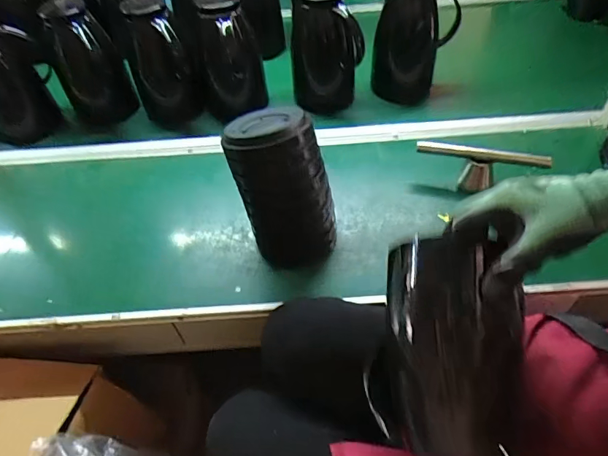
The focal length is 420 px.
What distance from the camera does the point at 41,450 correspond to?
530 mm

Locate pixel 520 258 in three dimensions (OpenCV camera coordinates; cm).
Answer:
(17.5, 2.5, 34.1)

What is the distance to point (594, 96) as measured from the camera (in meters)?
1.168

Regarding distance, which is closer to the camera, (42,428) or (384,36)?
(42,428)

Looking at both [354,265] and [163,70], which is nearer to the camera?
[354,265]

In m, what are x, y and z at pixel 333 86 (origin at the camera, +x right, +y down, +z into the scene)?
(0.065, -0.308, 0.914)

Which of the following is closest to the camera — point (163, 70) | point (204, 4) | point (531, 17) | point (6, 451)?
point (6, 451)

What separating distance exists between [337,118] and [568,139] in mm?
436

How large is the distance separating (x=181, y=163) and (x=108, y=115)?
0.798 ft

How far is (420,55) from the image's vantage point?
90.7cm

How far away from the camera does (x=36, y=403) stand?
59.2 centimetres

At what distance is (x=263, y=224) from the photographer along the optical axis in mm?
595

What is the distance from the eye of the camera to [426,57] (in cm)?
92.0

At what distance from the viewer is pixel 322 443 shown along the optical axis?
1.514ft

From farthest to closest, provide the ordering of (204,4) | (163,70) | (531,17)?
(531,17) > (163,70) > (204,4)

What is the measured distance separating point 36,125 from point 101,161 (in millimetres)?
214

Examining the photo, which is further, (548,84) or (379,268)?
(548,84)

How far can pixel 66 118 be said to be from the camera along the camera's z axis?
90.9 centimetres

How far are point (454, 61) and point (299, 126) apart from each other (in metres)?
0.846

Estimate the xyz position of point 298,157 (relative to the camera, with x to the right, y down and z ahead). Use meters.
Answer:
(-0.007, -0.091, 0.551)

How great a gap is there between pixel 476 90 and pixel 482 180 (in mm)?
658

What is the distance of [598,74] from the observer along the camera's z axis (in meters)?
1.147

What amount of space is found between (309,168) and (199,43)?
1.249ft
